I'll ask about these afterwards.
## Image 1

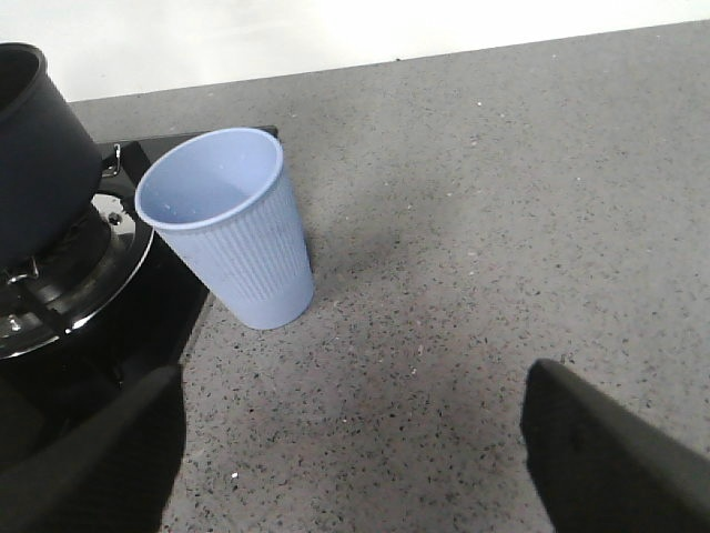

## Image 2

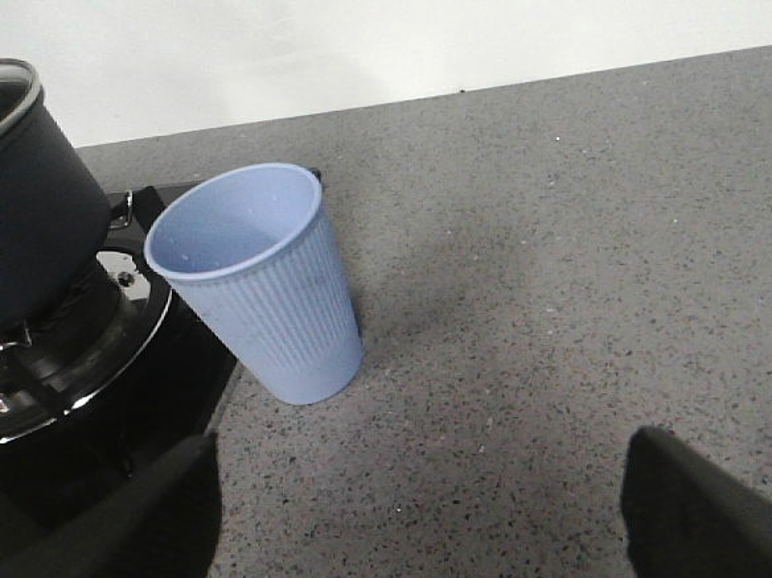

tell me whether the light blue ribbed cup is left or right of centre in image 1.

left

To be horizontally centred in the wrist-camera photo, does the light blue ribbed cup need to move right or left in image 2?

right

